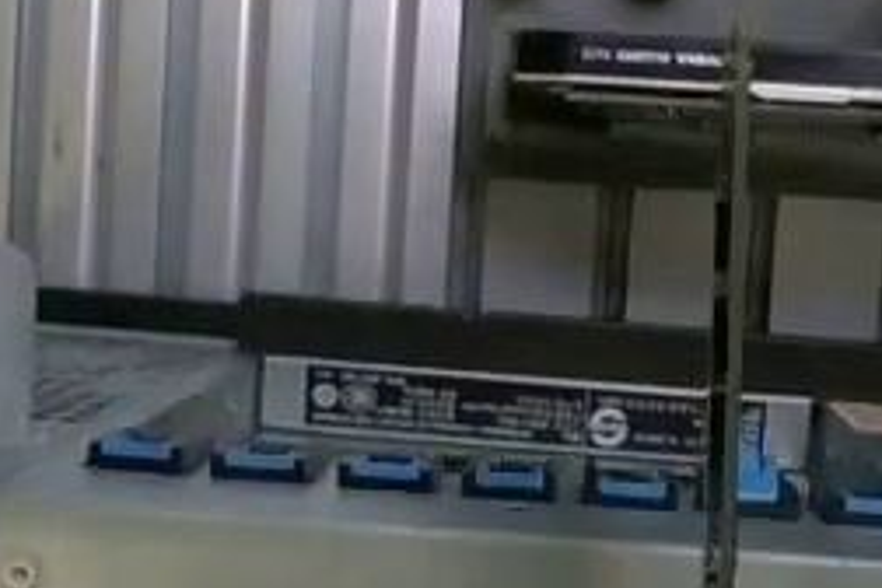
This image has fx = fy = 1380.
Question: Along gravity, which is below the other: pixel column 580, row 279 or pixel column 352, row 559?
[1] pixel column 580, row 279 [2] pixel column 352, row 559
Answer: [1]

